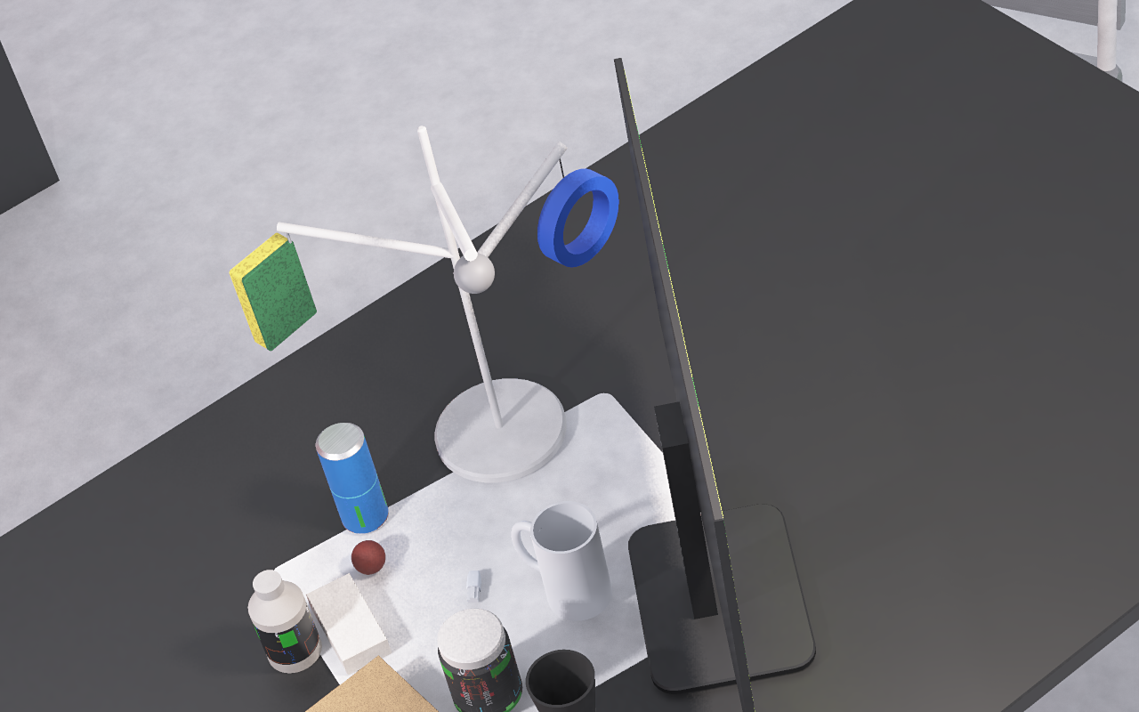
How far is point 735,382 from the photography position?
100.66 inches

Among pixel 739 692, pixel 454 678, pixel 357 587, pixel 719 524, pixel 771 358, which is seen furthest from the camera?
pixel 771 358

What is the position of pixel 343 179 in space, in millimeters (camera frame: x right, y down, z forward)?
(-421, -330, 4197)

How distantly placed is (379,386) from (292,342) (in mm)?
1306

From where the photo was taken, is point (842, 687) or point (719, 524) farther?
point (842, 687)

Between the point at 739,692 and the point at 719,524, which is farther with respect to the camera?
the point at 739,692

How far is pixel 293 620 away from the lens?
7.590 ft

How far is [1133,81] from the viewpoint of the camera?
4.05 metres

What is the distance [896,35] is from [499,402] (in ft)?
2.57

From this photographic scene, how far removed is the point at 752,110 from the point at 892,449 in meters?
0.61

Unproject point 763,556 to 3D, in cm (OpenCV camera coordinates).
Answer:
(20.4, 21.1, 236.5)

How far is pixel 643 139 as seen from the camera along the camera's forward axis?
287.1 cm

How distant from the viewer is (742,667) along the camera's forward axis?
1930mm

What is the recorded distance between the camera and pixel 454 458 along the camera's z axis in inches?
99.30

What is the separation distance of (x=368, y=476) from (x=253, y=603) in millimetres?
200

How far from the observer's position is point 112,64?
455.4 centimetres

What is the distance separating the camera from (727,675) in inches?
89.27
